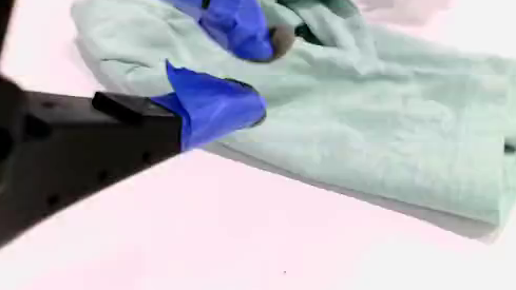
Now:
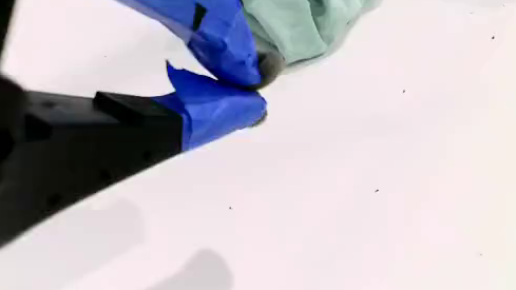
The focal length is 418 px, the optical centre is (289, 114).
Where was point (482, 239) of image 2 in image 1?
out of view
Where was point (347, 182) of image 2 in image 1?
[270, 270]
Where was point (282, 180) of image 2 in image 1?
[212, 277]
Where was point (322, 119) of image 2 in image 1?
[247, 205]
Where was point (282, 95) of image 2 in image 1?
[211, 183]
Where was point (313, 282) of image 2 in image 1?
out of view
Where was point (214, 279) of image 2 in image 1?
out of view
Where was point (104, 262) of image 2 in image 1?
out of view
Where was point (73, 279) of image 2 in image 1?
out of view
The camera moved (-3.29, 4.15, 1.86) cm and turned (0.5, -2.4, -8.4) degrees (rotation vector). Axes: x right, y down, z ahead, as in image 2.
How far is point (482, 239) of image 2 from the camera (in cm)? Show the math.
Match in image 1: out of view, so can't triangulate
Estimated depth ~ 14.1 cm
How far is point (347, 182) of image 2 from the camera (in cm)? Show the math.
Match in image 1: (270, 270)
Lens distortion: small
Corrected for the turn = (270, 270) rotated by (-0.5, 2.4, 8.4) degrees = (265, 271)
Disparity in y = 271 - 182 = 89 px
Pixels from centre = 271 - 114 = 157 px
Depth = (focal length * move down - pixels from centre * move ahead) / disparity = (418 * 4.15 - 157 * 1.86) / 89 = (1734.7 - 292.02) / 89 = 1442.68 / 89 = 16.2 cm
